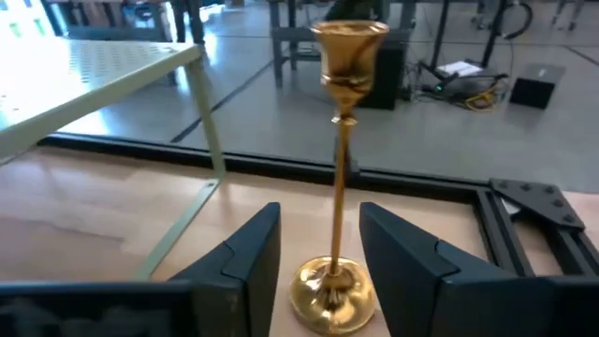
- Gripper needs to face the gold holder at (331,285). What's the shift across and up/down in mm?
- Right: 14 mm and down: 106 mm
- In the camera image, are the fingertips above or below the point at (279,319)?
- Above
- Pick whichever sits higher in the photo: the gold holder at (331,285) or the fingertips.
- The fingertips
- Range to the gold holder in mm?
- 225 mm
